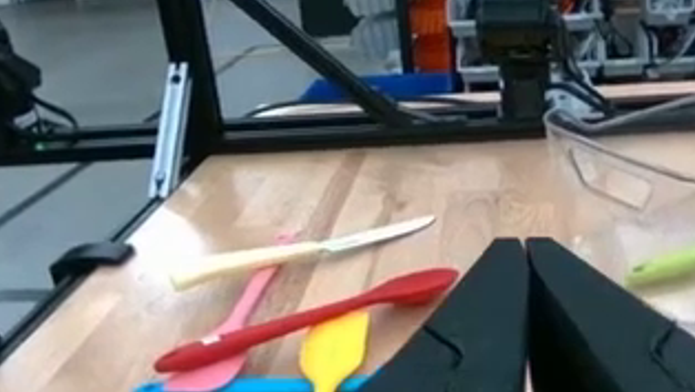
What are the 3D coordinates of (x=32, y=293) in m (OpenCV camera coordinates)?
(-0.982, 0.301, 2.454)

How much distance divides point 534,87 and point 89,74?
388.5cm

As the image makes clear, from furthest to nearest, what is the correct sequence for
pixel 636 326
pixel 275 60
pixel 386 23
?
pixel 275 60 → pixel 386 23 → pixel 636 326

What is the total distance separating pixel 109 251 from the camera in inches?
24.75

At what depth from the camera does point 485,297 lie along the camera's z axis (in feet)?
0.271

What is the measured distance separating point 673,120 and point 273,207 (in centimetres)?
43.1

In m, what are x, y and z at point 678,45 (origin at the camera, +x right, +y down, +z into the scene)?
(1.116, -0.507, 2.275)

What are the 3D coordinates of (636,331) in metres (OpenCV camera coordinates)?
(0.030, 0.014, 0.072)

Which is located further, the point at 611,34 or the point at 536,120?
the point at 611,34

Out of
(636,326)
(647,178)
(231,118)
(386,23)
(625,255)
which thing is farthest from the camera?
(386,23)

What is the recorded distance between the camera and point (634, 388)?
0.200ft

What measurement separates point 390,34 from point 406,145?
2.529 m

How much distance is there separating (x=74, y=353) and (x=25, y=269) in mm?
2319

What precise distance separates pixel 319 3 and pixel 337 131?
4.027m

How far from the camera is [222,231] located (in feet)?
2.144

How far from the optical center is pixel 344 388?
42.0cm

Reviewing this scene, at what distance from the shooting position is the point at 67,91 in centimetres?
402.0

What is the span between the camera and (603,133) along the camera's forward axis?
735 mm

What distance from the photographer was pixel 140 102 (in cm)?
370.4

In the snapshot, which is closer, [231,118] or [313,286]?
[313,286]

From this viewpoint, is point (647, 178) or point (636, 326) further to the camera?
point (647, 178)

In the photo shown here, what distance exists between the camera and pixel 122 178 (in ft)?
10.944

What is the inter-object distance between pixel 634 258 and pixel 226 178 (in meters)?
0.435
